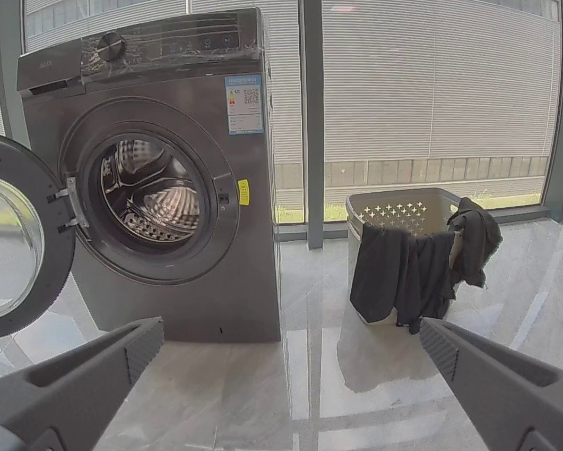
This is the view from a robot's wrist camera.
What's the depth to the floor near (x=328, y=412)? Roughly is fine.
About 600 mm
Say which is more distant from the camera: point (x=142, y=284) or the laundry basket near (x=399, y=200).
The laundry basket near (x=399, y=200)
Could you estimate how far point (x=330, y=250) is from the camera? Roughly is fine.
About 1220 mm
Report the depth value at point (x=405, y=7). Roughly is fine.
About 869 mm
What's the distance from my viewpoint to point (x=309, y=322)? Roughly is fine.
About 866 mm
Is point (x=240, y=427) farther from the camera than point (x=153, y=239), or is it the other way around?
Point (x=153, y=239)
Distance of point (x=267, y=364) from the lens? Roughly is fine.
About 735 mm
